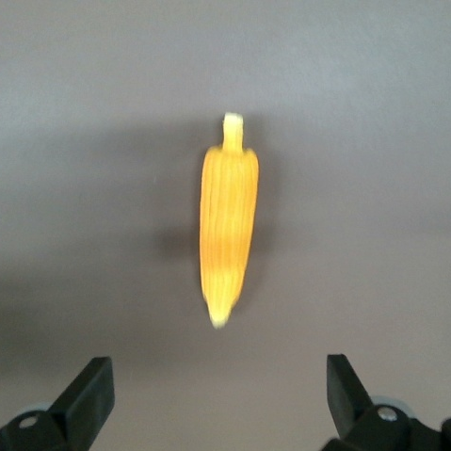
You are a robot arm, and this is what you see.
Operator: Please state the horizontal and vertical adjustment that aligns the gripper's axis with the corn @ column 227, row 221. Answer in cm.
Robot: Left 0.4 cm, up 4.5 cm
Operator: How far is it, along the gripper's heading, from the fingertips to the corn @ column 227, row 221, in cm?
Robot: Approximately 17.2 cm
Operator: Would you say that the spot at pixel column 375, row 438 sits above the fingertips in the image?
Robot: No
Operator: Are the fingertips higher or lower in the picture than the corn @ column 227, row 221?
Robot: Lower
